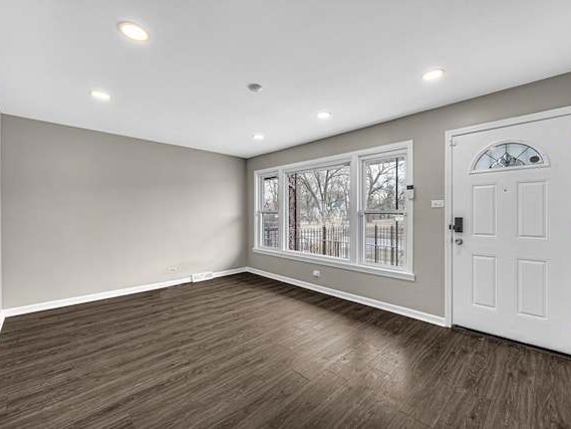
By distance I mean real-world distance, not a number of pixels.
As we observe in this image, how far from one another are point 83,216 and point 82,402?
290cm

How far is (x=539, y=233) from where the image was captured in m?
2.43

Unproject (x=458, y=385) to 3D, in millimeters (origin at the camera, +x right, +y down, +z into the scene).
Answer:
(1297, 1279, 1981)

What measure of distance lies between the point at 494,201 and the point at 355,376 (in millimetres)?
2184

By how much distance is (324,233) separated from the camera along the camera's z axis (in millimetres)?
4620

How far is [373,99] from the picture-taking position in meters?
2.89

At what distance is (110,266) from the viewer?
4232 millimetres

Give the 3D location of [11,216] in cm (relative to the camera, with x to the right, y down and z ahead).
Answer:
(-342, 3, 350)

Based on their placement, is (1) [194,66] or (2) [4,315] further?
(2) [4,315]

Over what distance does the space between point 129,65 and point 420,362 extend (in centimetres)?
351

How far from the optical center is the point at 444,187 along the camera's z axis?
119 inches

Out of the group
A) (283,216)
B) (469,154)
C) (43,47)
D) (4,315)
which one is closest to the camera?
(43,47)

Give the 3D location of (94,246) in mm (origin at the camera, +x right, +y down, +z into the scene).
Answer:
(-2813, 477, 4095)

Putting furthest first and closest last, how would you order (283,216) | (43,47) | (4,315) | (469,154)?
(283,216), (4,315), (469,154), (43,47)

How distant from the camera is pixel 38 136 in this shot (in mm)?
3684

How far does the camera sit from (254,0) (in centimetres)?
157

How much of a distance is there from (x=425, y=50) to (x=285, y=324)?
9.73ft

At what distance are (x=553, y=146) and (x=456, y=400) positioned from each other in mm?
2329

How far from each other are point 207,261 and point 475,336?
434 cm

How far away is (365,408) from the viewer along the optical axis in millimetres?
1775

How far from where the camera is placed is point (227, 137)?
435cm

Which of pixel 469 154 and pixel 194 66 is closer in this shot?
pixel 194 66

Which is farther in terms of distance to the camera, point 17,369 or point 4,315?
point 4,315
